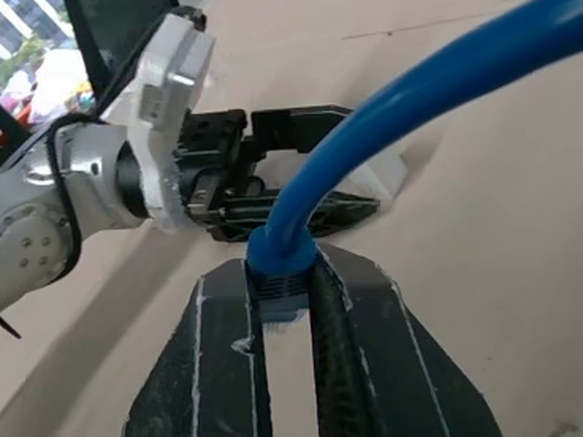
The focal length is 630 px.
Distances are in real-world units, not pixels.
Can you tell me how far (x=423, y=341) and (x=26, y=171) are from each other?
0.953 feet

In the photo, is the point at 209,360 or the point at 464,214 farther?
the point at 464,214

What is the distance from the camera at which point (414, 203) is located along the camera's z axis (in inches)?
10.92

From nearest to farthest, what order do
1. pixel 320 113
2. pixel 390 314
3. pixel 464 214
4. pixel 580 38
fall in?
pixel 580 38, pixel 390 314, pixel 464 214, pixel 320 113

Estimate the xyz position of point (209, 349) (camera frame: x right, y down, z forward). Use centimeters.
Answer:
(-0.9, 1.4, 6.9)

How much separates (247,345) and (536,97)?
0.242m

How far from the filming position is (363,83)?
37.4cm

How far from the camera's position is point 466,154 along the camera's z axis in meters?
0.278

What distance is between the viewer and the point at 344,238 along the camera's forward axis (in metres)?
0.291

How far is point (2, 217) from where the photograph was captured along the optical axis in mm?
298

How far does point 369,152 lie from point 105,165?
0.870 feet

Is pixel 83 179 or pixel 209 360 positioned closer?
pixel 209 360

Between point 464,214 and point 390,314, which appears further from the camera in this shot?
point 464,214

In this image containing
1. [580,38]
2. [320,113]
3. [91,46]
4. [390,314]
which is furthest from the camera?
[91,46]

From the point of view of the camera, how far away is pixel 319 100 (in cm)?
39.3

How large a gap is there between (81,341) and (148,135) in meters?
0.154

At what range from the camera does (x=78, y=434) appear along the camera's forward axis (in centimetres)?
30.7

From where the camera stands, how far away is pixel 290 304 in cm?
9.2

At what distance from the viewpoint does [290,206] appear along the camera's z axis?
0.078 m

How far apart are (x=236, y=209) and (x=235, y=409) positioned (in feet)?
0.808

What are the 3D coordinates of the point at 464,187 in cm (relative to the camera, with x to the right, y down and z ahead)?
(7.0, -1.3, 26.5)

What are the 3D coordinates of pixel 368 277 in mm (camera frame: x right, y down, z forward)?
(10, 8, 85)

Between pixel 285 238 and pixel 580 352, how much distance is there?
5.57 inches
